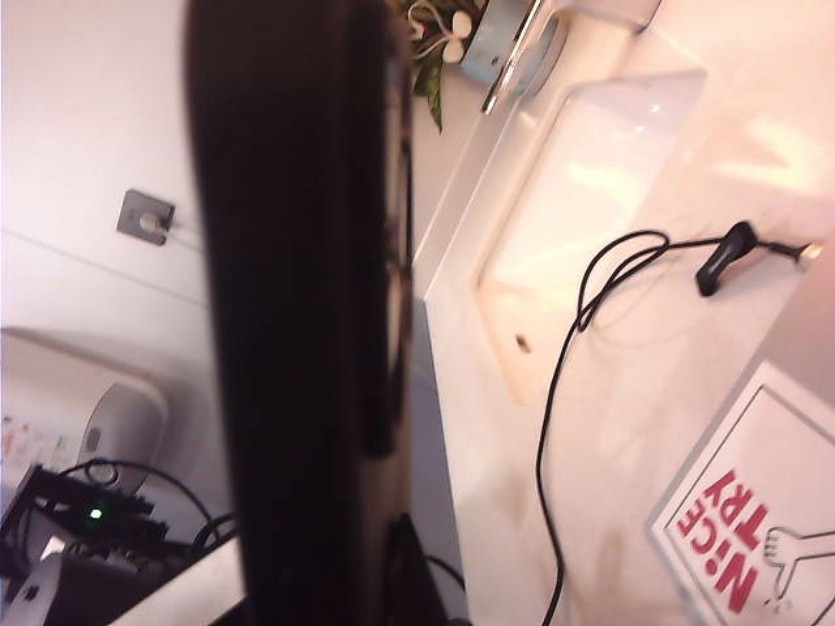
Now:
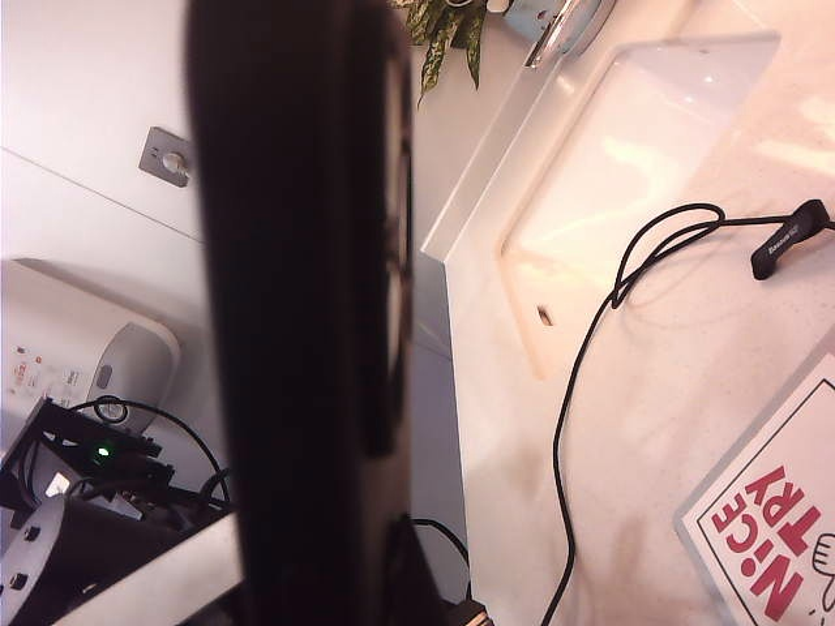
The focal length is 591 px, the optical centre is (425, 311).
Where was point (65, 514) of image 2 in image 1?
[63, 570]
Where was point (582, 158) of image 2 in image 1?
[545, 190]
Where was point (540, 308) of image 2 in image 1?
[518, 337]
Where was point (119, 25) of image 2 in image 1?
[91, 95]
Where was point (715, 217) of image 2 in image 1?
[662, 241]
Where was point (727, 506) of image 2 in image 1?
[689, 511]
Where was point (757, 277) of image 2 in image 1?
[703, 294]
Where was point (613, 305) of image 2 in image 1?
[580, 329]
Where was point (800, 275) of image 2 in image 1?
[738, 291]
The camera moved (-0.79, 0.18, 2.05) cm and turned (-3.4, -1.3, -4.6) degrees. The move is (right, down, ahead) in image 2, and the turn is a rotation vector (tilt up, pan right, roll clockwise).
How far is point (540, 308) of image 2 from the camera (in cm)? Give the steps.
In image 1: (518, 337)
Lens distortion: small
Corrected for the turn = (518, 337) rotated by (3.4, 1.3, 4.6) degrees = (531, 310)
Parallax in x = 531 - 540 = -9 px, too small to triangulate
Depth ≈ 68.3 cm
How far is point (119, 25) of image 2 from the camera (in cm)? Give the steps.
In image 1: (91, 95)
Lens distortion: small
Corrected for the turn = (91, 95) rotated by (3.4, 1.3, 4.6) degrees = (120, 31)
Parallax in y = 31 - 25 = 6 px, too small to triangulate
Depth ≈ 100.9 cm
